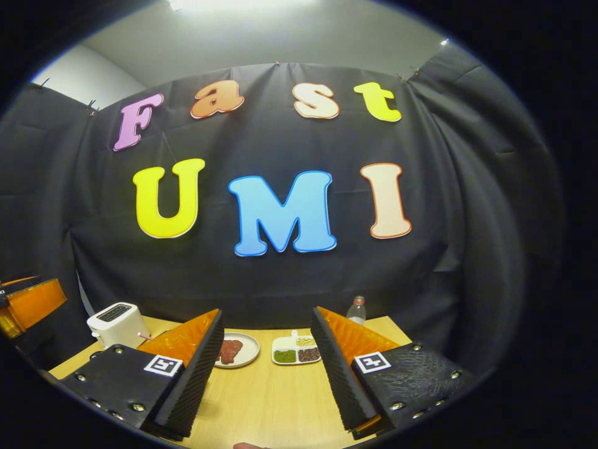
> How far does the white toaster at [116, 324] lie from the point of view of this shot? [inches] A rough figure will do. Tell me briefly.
Measured from the camera, the white toaster at [116, 324] is 13 inches away.
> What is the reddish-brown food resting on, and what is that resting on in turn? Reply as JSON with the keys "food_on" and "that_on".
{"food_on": "round plate", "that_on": "table"}
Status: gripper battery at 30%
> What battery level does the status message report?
30%
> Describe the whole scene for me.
A two-jawed gripper with orange and black fingers reaches toward a light wooden table. On the table are a white toaster, a plate of reddish-brown food, a divided dish of small items and a bottle. Behind it hangs a black cloth with large colourful letters on it.
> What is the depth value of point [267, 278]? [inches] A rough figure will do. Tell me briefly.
The distance between the lens and point [267, 278] is 26 inches.
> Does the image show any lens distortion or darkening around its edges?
Yes, it has a wide fisheye look with curved lines and dark, blacked-out corners.
